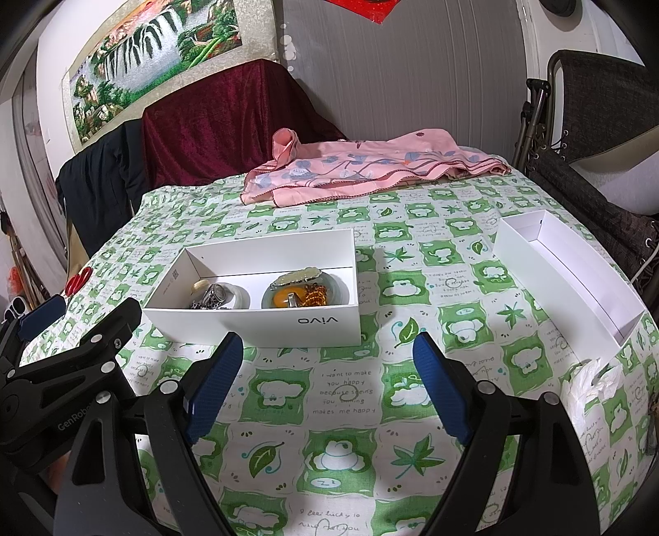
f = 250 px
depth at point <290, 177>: 0.449 m
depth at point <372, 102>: 0.611 m
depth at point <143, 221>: 0.478 m
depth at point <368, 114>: 0.635 m
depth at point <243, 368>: 0.177 m
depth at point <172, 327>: 0.186 m
